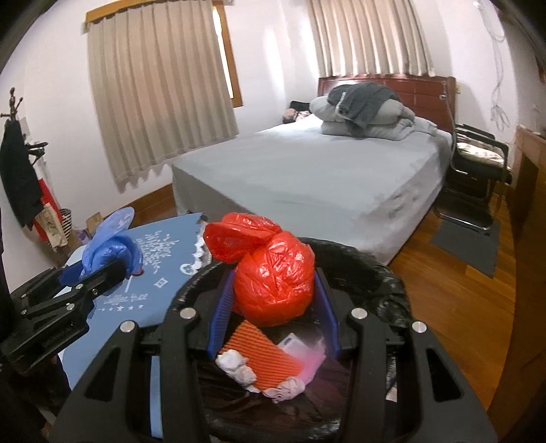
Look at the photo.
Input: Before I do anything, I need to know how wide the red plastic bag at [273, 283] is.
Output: 4.6 cm
